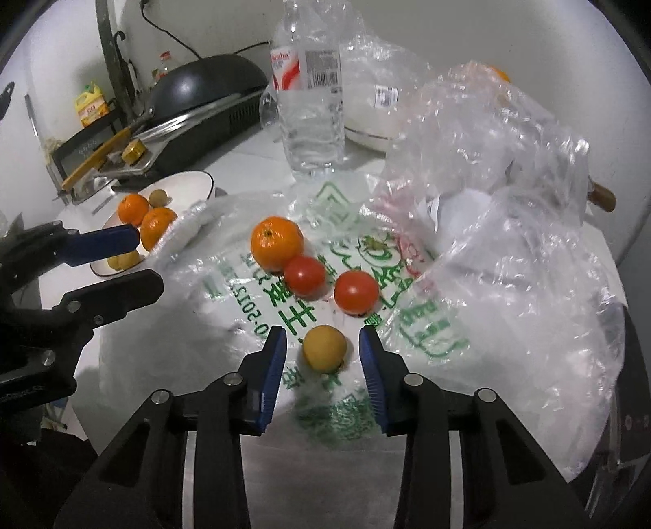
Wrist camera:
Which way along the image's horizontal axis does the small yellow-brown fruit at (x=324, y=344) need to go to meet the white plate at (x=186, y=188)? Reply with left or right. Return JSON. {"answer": "left"}
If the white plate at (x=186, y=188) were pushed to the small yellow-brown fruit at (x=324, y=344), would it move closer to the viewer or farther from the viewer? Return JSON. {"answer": "closer"}
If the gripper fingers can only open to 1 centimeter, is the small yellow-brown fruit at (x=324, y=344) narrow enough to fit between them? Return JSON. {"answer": false}
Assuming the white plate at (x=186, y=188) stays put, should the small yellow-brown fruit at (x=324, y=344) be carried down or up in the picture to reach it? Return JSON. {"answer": "up"}
